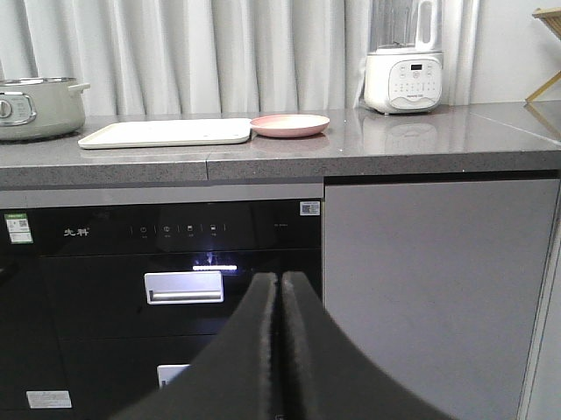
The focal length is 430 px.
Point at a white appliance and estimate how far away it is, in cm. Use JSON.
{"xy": [404, 60], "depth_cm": 118.6}
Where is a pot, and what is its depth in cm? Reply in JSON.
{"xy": [39, 107], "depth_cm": 102.5}
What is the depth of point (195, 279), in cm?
93.9
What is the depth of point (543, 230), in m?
0.885
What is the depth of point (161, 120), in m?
1.314
